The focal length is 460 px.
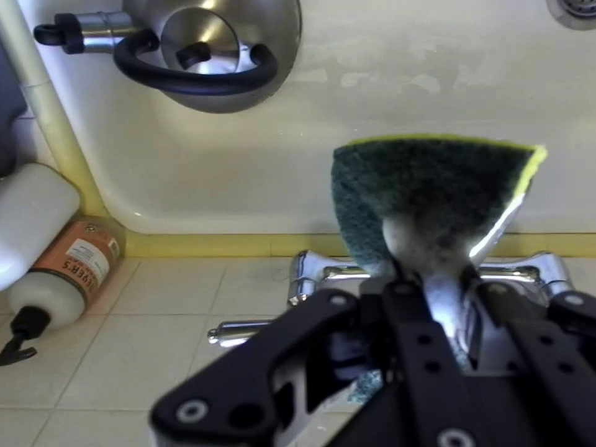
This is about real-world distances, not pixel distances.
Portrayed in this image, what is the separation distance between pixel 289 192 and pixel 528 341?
50.8 cm

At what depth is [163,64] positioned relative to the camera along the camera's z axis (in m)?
0.47

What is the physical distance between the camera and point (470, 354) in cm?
13.3

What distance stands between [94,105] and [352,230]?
452 millimetres

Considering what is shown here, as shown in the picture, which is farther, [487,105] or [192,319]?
[487,105]

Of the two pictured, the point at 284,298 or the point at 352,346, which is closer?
the point at 352,346

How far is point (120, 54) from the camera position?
40.4 cm

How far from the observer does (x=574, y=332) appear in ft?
0.36

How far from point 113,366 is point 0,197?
0.622ft

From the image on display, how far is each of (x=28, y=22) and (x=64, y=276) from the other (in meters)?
0.24

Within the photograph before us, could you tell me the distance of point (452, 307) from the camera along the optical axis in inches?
5.46

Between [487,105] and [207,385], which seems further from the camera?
[487,105]

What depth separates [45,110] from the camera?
48.7 cm

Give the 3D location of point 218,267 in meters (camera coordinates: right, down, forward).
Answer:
(-0.093, 0.052, 0.552)

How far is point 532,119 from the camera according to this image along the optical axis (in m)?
0.59

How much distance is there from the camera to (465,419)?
0.07m

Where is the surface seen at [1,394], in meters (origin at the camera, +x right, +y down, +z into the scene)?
(-0.265, 0.154, 0.436)

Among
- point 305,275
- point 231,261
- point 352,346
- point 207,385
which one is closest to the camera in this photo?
point 207,385

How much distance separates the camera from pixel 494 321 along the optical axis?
0.370 feet

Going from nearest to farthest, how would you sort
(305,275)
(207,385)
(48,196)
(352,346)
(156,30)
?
1. (207,385)
2. (352,346)
3. (305,275)
4. (156,30)
5. (48,196)

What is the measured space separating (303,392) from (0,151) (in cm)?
48.1

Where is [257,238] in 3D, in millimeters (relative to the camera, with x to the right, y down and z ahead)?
(-48, 18, 558)

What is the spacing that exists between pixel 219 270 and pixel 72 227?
16.3 cm
